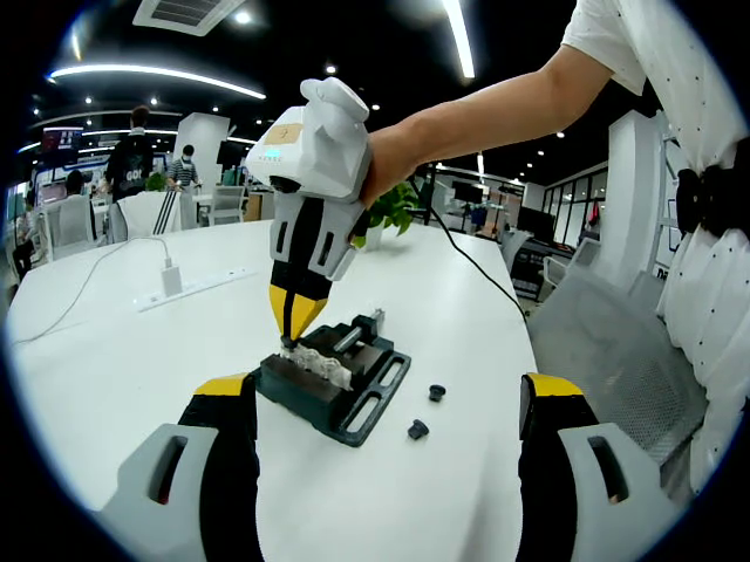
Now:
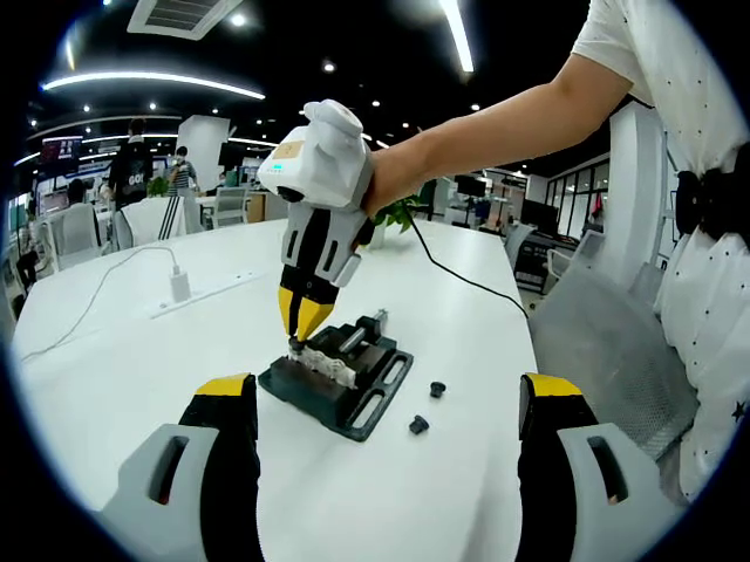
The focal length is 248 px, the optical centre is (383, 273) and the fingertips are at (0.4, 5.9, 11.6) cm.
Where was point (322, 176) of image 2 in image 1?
[324, 164]
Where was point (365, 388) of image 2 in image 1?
[360, 390]
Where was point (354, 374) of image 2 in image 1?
[350, 374]
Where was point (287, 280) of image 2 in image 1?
[279, 277]
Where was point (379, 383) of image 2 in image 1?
[375, 385]
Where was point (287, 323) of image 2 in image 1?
[281, 323]
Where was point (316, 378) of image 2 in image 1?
[309, 378]
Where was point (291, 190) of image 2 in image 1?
[286, 179]
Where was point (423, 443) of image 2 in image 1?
[422, 448]
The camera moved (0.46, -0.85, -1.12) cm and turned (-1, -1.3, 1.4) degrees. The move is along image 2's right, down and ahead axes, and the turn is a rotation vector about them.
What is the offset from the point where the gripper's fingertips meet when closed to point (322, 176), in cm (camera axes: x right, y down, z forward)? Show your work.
Match in image 1: (324, 164)
Lens distortion: too large to triangulate
Depth by eye: about 14.8 cm
Right of the camera: about -3.9 cm
Down from the camera: about -6.3 cm
From the fingertips = (right, down, depth) - fingertips = (-3.9, -6.3, 14.8) - (0.4, 5.9, 11.6) = (-4.3, -12.2, 3.2) cm
Between the fingers? no
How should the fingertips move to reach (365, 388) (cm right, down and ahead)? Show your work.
Match in image 1: (360, 390)
Lens distortion: small
Without the rotation = (360, 390) rotated by (1, 1.3, -1.4) degrees = (369, 385)
Parallax in x = 369 - 365 = 4 px, too small to triangulate
Depth by eye: about 24.0 cm
Right of the camera: about -2.0 cm
Down from the camera: about 12.1 cm
From the fingertips = (right, down, depth) - fingertips = (-2.0, 12.1, 24.0) - (0.4, 5.9, 11.6) = (-2.4, 6.2, 12.4) cm
Between the fingers? no
